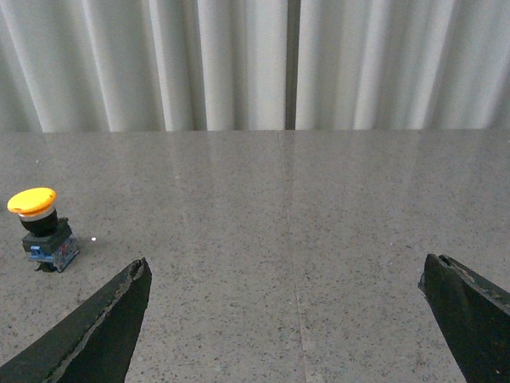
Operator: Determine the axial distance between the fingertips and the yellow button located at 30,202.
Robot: ~7.0 in.
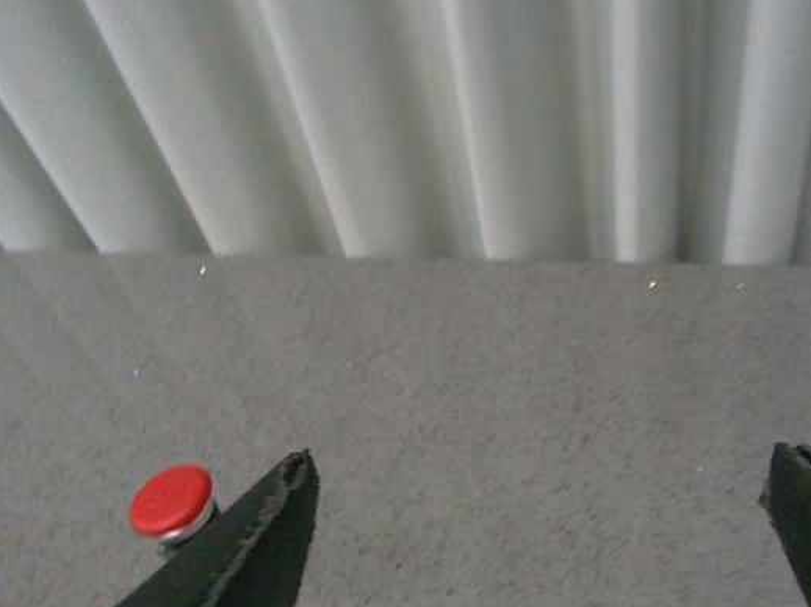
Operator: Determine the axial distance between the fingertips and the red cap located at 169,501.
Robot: ~5.5 in.
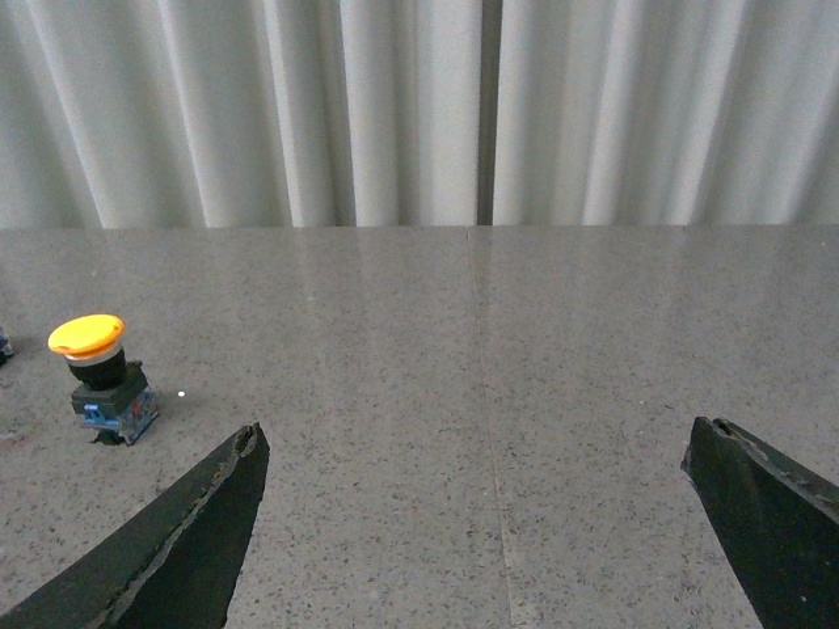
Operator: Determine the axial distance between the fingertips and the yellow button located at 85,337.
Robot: ~7.0 in.
